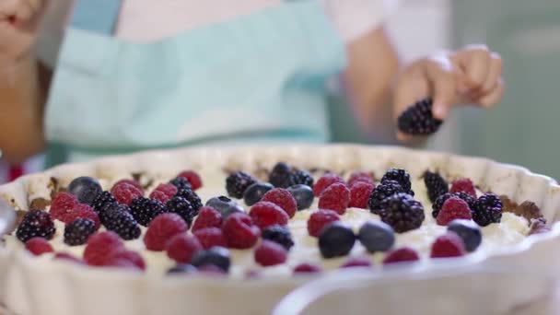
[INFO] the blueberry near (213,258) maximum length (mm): 16
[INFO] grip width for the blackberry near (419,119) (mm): 19
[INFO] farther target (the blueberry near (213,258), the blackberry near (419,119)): blackberry
